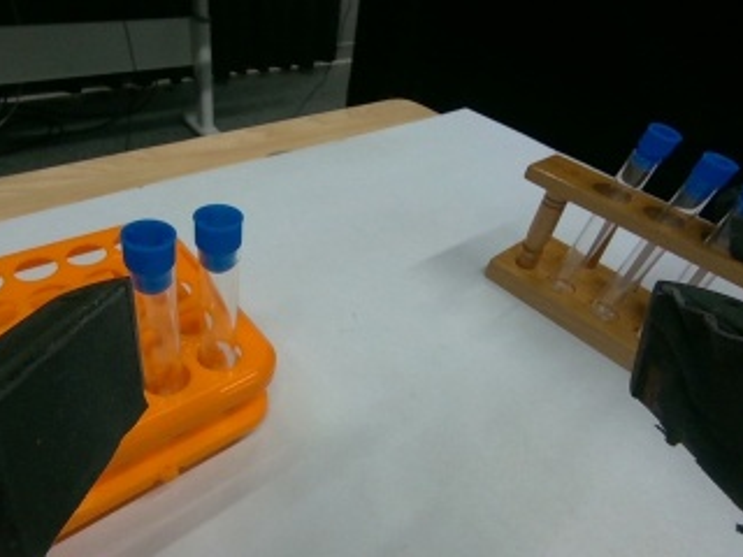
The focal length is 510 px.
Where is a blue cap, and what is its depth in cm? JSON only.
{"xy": [149, 235], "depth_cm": 15.2}
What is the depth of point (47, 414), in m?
0.06
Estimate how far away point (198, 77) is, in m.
1.69
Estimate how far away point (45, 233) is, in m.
0.33
